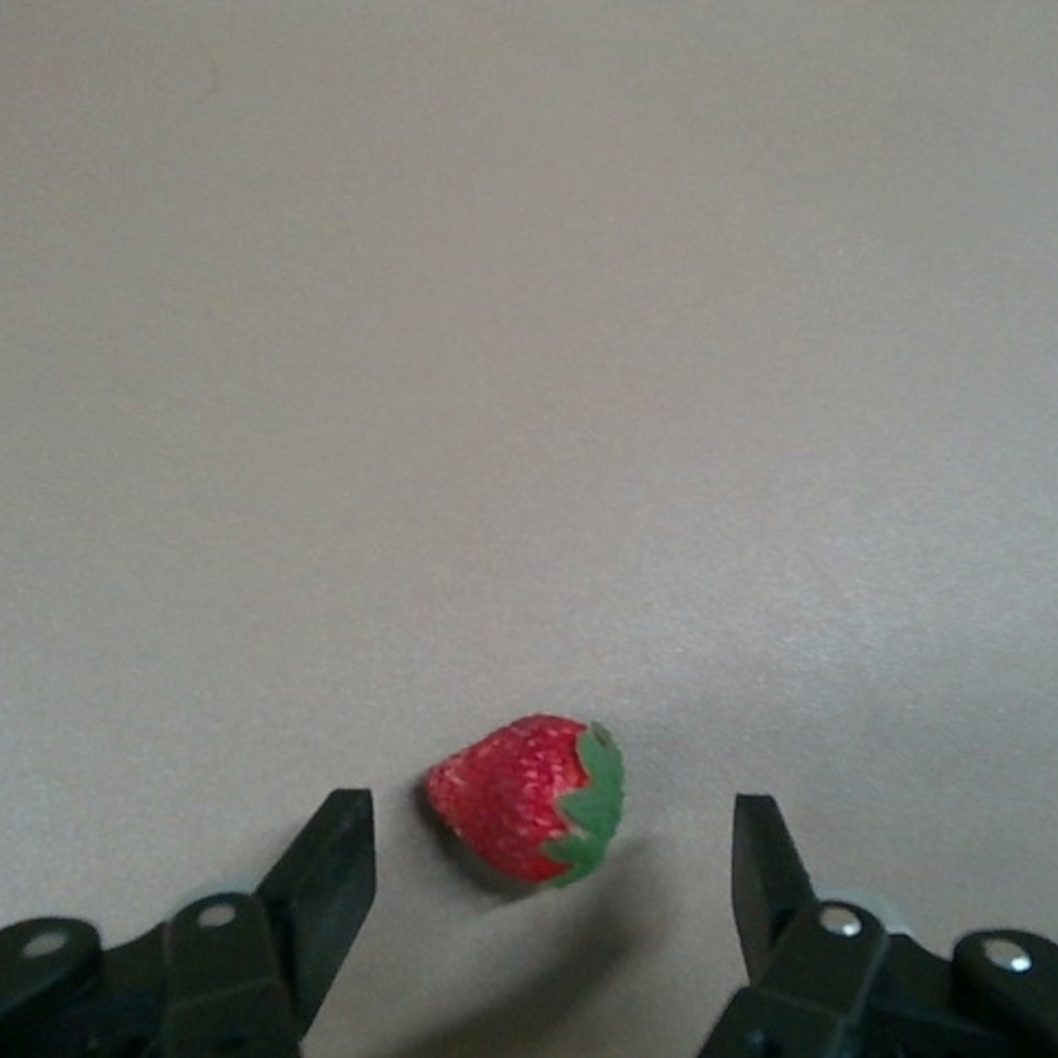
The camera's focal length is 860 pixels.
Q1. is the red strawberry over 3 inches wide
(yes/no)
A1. No.

